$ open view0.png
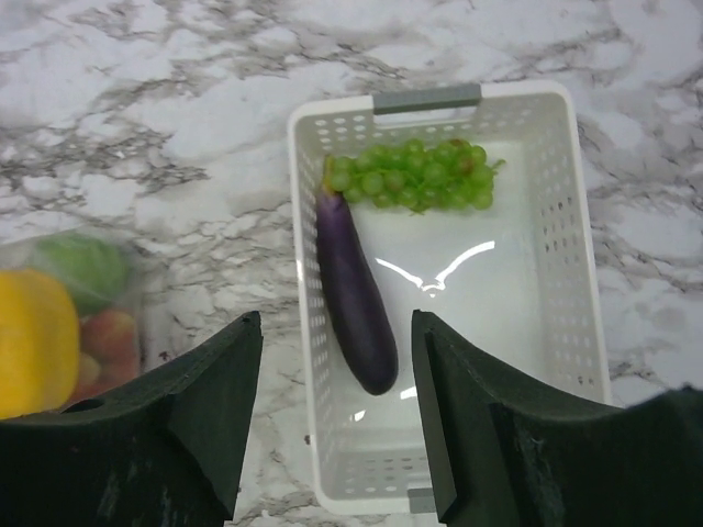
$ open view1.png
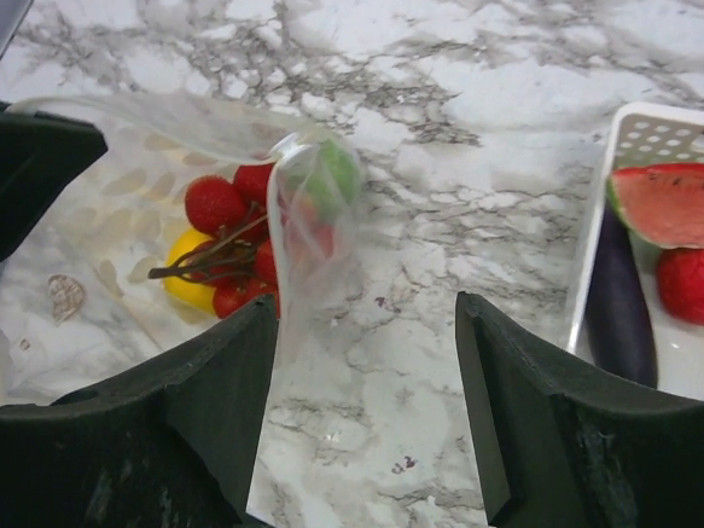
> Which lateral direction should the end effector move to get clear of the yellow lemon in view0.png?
right
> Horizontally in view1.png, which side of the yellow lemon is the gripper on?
right
